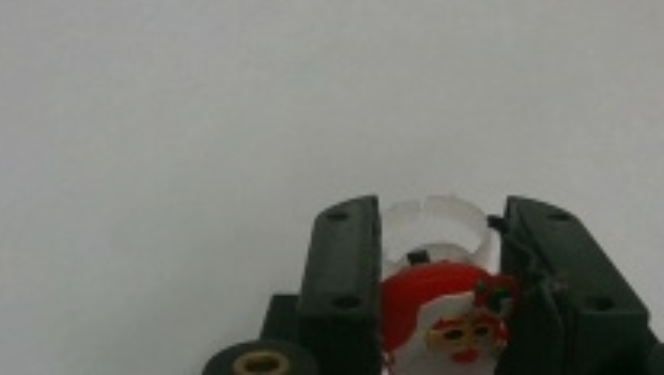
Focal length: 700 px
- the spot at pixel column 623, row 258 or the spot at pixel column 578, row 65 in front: spot at pixel column 623, row 258
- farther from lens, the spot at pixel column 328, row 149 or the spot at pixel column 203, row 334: spot at pixel column 328, row 149
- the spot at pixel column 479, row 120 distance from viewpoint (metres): 0.18
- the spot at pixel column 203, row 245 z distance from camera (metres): 0.17
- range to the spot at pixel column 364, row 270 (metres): 0.08
